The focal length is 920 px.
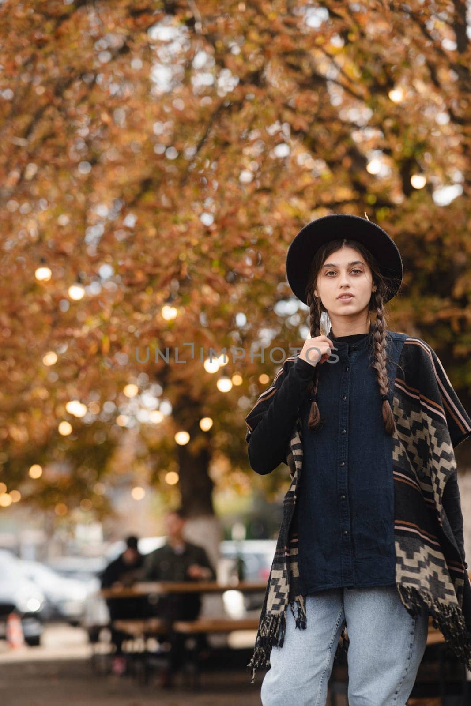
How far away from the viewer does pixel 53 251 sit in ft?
25.6

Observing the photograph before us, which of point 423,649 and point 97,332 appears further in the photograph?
point 97,332

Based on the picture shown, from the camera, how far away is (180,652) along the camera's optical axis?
1063 cm

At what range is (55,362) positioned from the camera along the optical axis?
8.85 meters

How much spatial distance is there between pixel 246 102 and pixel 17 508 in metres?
17.8

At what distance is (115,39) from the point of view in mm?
8328

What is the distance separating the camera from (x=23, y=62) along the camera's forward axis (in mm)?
7461

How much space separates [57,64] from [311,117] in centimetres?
222

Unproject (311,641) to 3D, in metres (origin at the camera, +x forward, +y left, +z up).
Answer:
(2.76, -0.23, -0.86)

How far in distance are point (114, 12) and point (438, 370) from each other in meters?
5.57

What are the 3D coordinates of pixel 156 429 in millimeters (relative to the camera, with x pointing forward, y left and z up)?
(15297, 1315, -1260)

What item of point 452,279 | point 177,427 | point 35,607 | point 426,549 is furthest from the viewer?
point 35,607

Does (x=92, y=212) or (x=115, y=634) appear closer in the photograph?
(x=92, y=212)

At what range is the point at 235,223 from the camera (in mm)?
6523

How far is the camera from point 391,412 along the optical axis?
2.80m

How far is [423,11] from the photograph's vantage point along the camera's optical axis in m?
6.21

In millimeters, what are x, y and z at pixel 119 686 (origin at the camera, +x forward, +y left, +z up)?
(11133, 1393, -4017)

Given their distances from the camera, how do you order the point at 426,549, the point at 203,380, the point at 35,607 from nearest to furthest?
the point at 426,549
the point at 203,380
the point at 35,607

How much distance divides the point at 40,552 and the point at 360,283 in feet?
142

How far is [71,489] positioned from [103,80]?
9397 mm

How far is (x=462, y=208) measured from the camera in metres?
7.38

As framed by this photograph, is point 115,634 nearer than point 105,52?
No

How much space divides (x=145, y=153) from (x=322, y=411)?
21.1 ft
